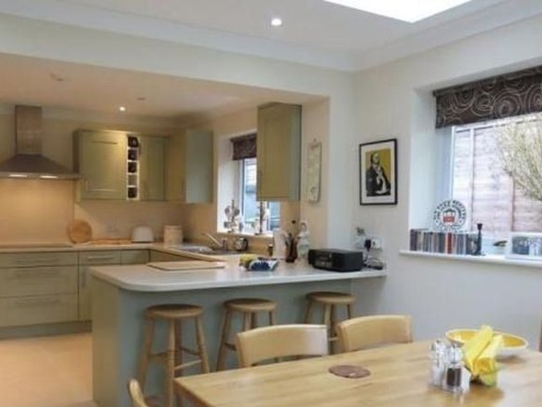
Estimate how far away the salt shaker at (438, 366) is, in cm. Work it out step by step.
Endpoints: (439, 338), (439, 388)
Actual size ≈ 15.9 cm
Apparent size = 388 − 338 = 50 px
Focal length ≈ 520 px
Depth = focal length × actual size / apparent size = 520 × 15.9 / 50 = 165.4 cm
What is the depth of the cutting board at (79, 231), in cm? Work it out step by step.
Endpoints: (66, 231), (92, 231)
Actual size ≈ 29.7 cm
Apparent size = 92 − 66 = 26 px
Depth = focal length × actual size / apparent size = 520 × 29.7 / 26 = 594.0 cm
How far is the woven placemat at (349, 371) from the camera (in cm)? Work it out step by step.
Endpoints: (328, 369), (370, 373)
Actual size ≈ 14.4 cm
Apparent size = √((370 − 328)² + (373 − 369)²) = 42 px
Depth = focal length × actual size / apparent size = 520 × 14.4 / 42 = 178.3 cm
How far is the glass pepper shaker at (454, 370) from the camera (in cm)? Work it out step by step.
Endpoints: (454, 343), (452, 391)
Actual size ≈ 15.0 cm
Apparent size = √((454 − 452)² + (391 − 343)²) = 48 px
Depth = focal length × actual size / apparent size = 520 × 15.0 / 48 = 162.5 cm
